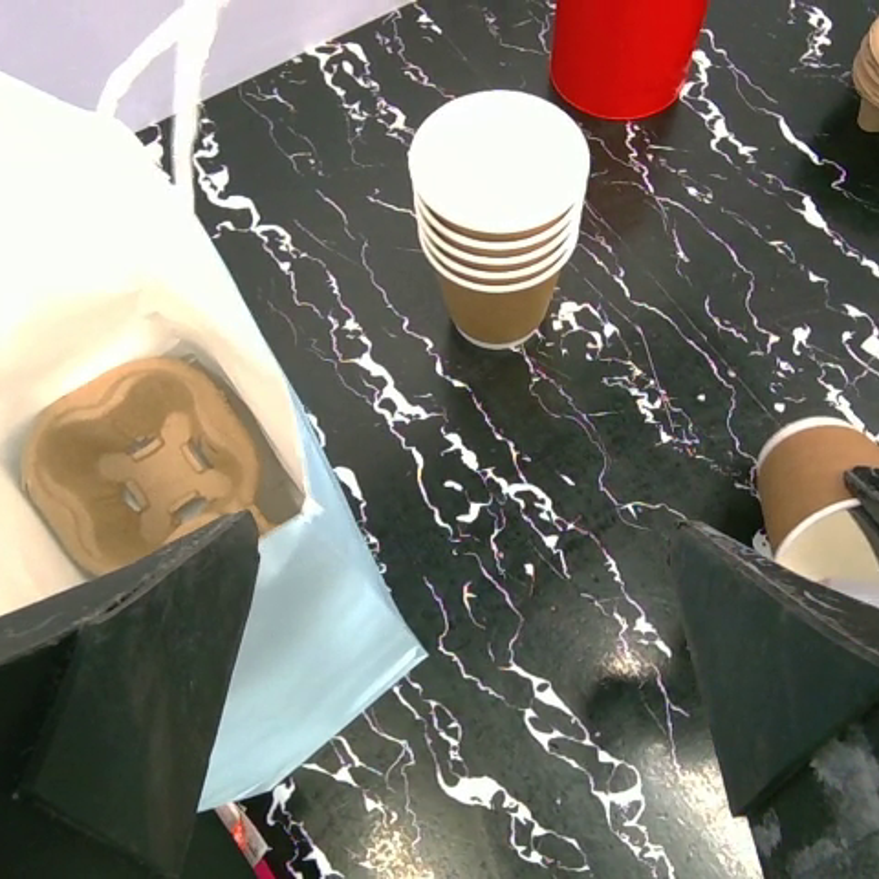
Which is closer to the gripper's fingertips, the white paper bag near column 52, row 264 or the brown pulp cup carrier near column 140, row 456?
the white paper bag

